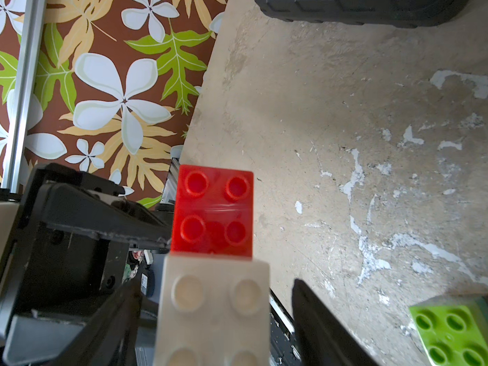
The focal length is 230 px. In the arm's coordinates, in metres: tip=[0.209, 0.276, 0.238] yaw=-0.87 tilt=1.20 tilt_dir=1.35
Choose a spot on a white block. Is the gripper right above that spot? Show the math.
White block: at (213, 313)
Where the gripper would land: (425, 276)
Error right in the image ≈ 0.028 m, ignoring height (the point only appears left of the landing spot because of the viewpoint)
Error up in the image ≈ 0.000 m
Image right, in the arm's axes = (cos(yaw), sin(yaw)) = (cos(-0.87), sin(-0.87)) = (0.645, -0.764)
Image up, in the arm's axes = (-sin(yaw), cos(yaw)) = (0.764, 0.645)
Move = error right · image right + error up · image up = 0.028 · (0.645, -0.764) + 0.000 · (0.764, 0.645) = (0.018, -0.021) m
Goal = tip + move = (0.209, 0.276) + (0.018, -0.021) = (0.227, 0.255) m
Distance to move = √(0.018² + (-0.021)²) = 0.028 m
Lined up (within 0.02 m)? 0.028 ≥ 0.02, so no
